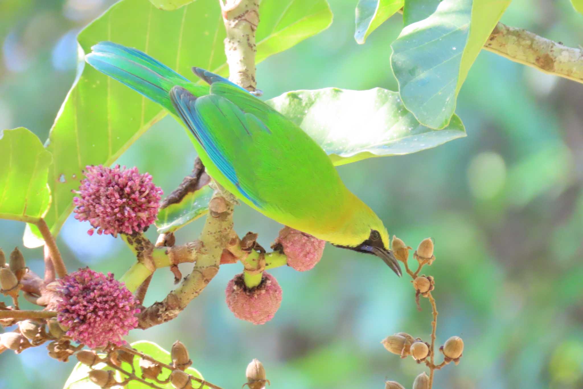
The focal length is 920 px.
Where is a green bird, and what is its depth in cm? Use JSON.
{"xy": [253, 152], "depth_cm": 44.7}
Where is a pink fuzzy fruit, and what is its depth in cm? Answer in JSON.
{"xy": [254, 298], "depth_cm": 38.7}
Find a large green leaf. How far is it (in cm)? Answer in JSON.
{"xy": [363, 126], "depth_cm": 40.4}
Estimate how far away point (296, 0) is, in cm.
43.9
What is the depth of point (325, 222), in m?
0.45
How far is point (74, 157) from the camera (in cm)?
42.1
